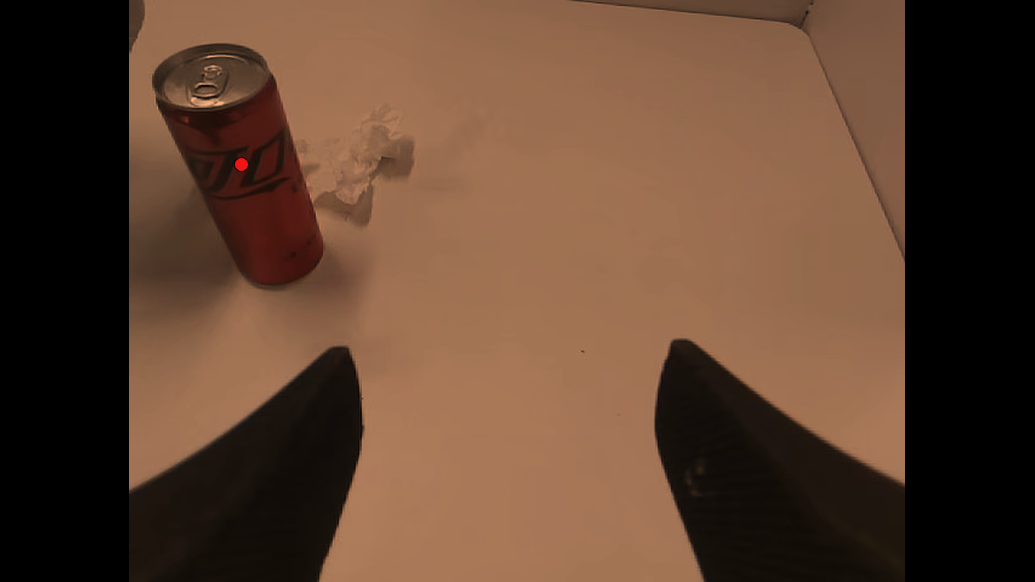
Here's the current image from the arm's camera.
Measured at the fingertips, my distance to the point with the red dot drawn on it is 24 centimeters.
